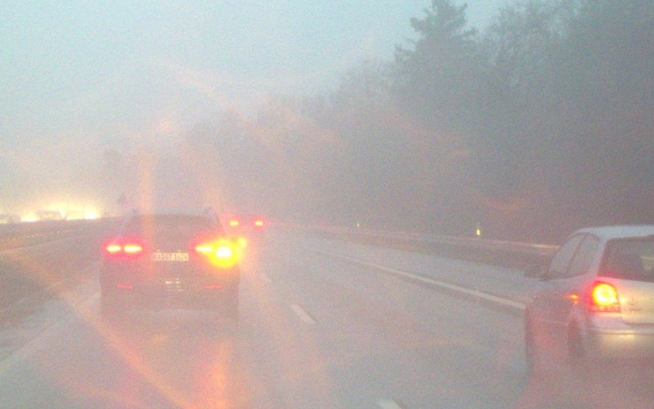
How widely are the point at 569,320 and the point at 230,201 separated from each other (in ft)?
32.8

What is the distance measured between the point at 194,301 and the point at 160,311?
1.48ft

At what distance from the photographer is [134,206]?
84.5 feet

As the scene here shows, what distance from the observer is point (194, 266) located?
84.9ft

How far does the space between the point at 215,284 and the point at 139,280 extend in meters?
0.96

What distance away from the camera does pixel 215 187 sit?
2577cm

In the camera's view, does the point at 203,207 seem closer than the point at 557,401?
No

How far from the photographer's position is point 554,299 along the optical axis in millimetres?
16363

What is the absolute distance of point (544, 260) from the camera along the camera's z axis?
53.7 ft

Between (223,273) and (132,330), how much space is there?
1.35m

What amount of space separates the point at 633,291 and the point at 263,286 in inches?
397

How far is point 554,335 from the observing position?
1643 cm

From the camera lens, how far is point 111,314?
1012 inches

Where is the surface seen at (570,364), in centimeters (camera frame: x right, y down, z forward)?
(191, 125, 1624)

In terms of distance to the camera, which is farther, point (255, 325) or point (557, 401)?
point (255, 325)

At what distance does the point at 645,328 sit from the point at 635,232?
2.48ft

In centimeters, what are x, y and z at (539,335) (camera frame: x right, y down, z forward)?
(170, 104, 1646)

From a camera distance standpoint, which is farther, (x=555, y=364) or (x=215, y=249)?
(x=215, y=249)

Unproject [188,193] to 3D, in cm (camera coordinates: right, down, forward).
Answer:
(-174, -14, 2583)

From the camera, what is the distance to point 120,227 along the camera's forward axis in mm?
25808

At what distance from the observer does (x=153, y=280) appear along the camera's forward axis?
25.8 metres
